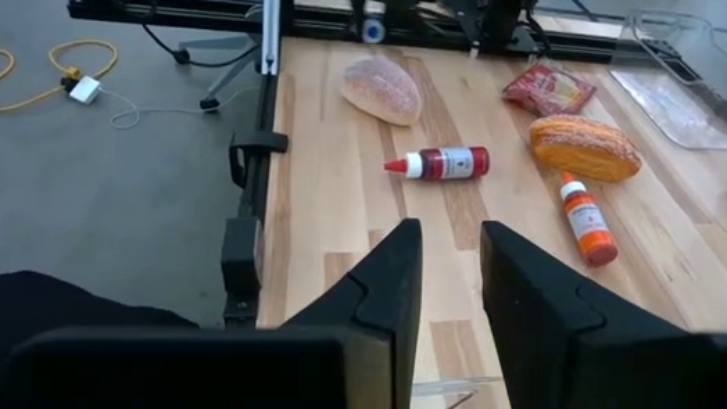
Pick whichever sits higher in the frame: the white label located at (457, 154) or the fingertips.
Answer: The white label located at (457, 154).
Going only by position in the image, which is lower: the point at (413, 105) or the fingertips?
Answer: The fingertips.
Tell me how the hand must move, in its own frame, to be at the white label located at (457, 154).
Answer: Right: 0.042 meters, then down: 0.114 meters, then forward: 0.380 meters.
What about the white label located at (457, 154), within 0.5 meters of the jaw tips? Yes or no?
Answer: Yes.
